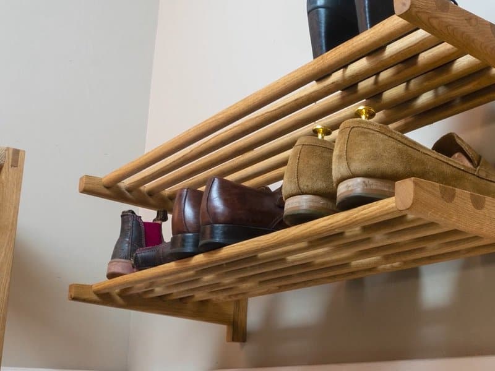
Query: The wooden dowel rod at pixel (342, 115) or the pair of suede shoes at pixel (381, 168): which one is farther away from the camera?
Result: the wooden dowel rod
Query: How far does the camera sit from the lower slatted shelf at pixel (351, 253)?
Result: 148.5 cm
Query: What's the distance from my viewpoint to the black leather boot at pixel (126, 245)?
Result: 186.4 cm
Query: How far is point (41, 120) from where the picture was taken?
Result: 241.3 cm
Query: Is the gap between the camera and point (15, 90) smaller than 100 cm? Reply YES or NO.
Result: NO
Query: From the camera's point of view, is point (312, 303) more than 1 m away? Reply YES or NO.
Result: YES
